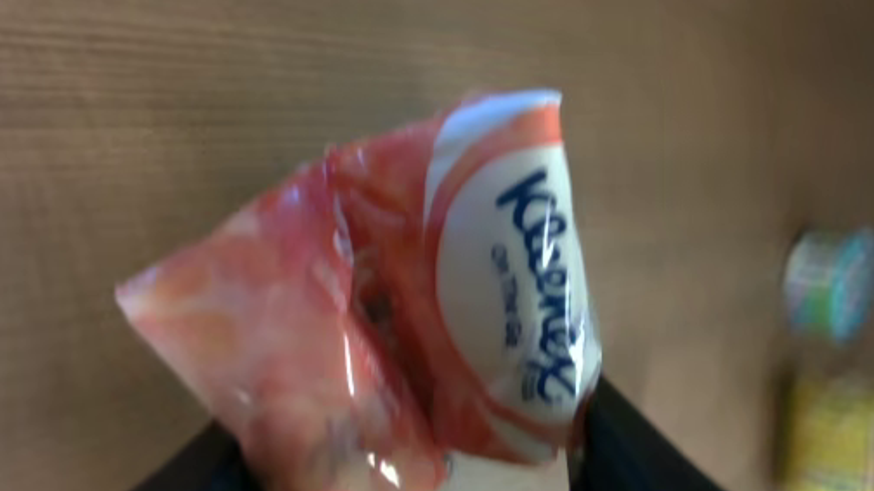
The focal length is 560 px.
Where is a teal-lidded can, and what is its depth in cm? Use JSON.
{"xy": [833, 261], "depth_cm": 38.0}
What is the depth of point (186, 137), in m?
0.131
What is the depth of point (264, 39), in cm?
14.2
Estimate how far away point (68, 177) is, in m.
0.115
